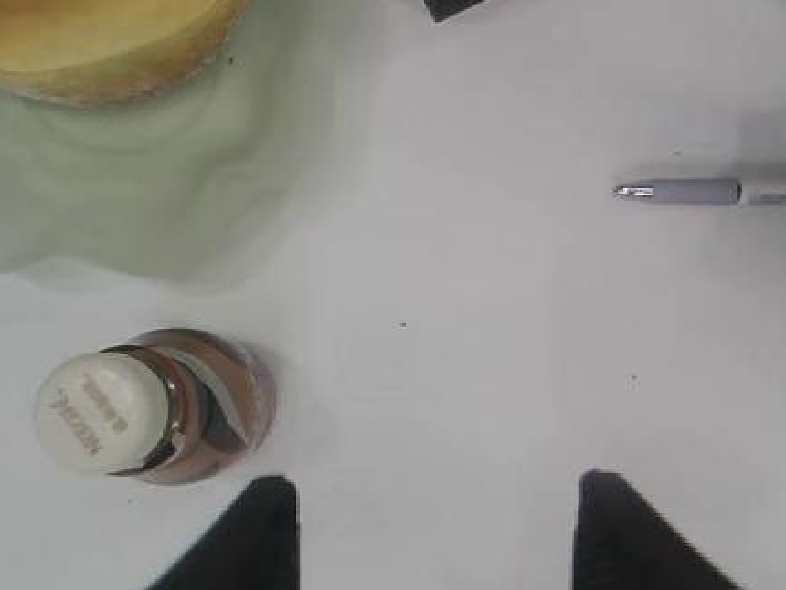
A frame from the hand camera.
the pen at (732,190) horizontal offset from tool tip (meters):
right 0.14
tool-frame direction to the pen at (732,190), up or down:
down
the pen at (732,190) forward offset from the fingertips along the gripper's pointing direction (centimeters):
30
